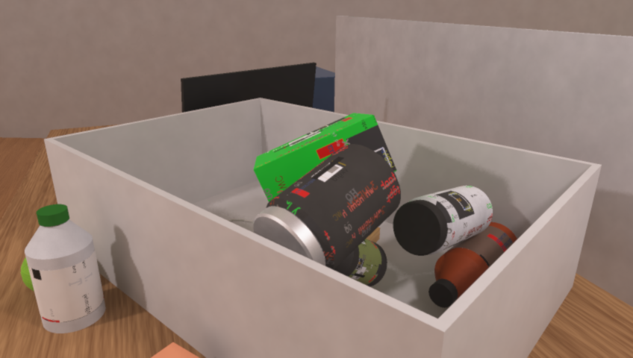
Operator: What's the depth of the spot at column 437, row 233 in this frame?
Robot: 0.482 meters.
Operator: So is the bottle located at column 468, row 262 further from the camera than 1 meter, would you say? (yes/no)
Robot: No.
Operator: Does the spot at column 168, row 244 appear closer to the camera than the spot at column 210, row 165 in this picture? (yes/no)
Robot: Yes.
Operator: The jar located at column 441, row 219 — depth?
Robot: 0.482 meters.
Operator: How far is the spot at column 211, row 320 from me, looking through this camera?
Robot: 0.456 meters.
